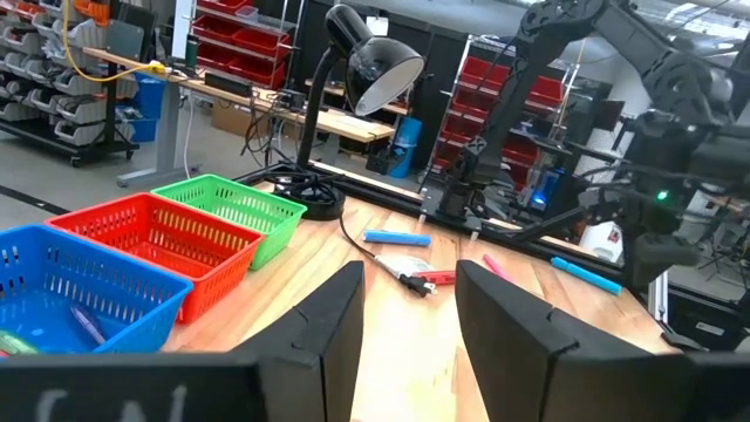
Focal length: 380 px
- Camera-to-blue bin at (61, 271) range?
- 31.7 cm
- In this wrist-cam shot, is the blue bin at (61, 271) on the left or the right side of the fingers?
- left
